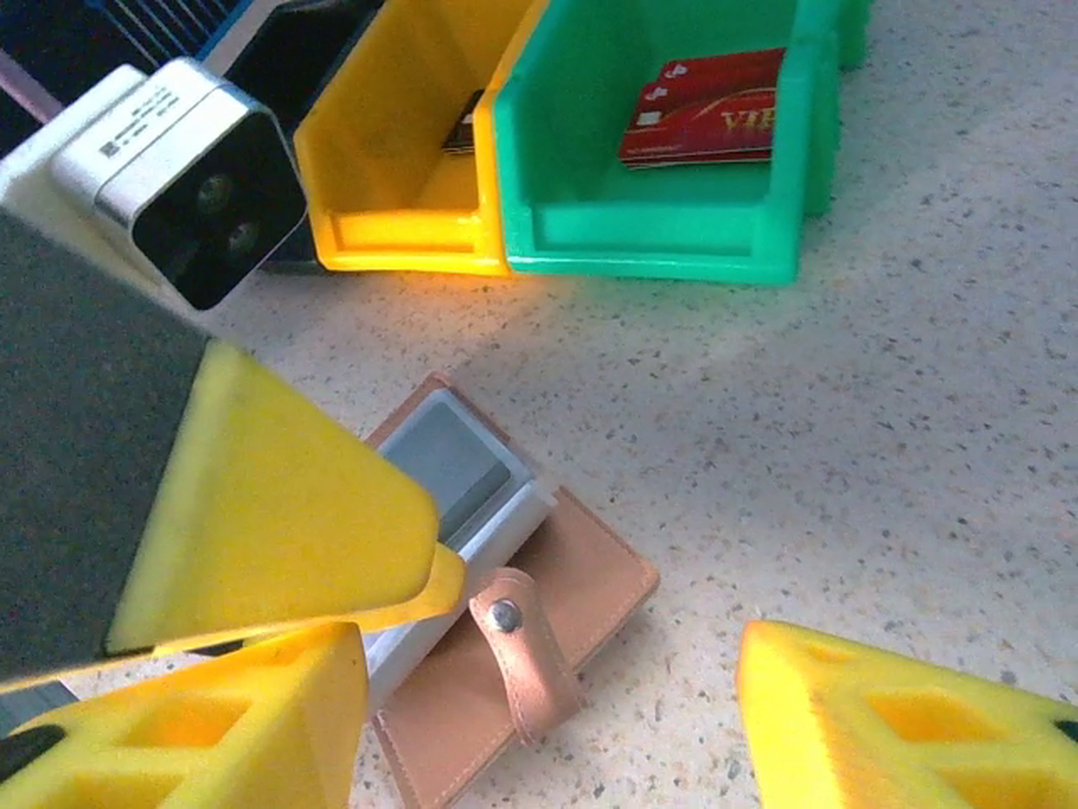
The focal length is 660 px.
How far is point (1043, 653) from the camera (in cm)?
17.3
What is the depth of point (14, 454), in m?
0.067
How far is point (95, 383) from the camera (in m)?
0.071
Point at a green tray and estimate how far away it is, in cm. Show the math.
Location: (674, 236)
Edges: (497, 142), (837, 142)
Apparent size = 837 − 497 = 340 px
Real size ≈ 12.8 cm
Distance from the camera = focal length × real size / apparent size = 660 × 12.8 / 340 = 24.8 cm
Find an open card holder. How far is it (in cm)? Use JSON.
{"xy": [581, 590], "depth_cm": 20.8}
